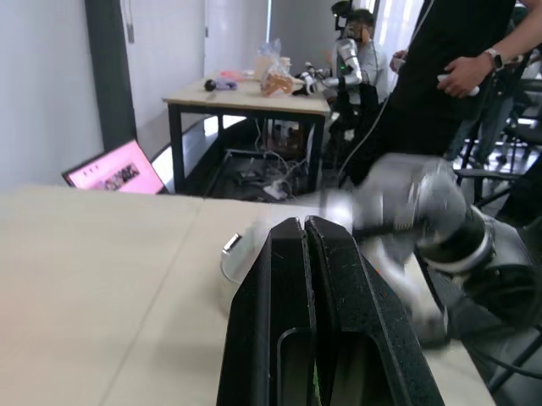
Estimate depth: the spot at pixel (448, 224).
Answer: Roughly 9.7 inches
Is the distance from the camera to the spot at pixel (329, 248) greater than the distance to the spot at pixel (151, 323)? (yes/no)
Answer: No
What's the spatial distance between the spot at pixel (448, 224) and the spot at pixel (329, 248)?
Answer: Roughly 8.3 inches
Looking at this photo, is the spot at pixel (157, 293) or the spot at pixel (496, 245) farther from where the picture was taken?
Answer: The spot at pixel (157, 293)
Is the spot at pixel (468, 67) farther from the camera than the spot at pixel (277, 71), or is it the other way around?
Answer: The spot at pixel (277, 71)
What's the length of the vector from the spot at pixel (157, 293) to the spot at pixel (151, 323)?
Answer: Roughly 2.0 inches
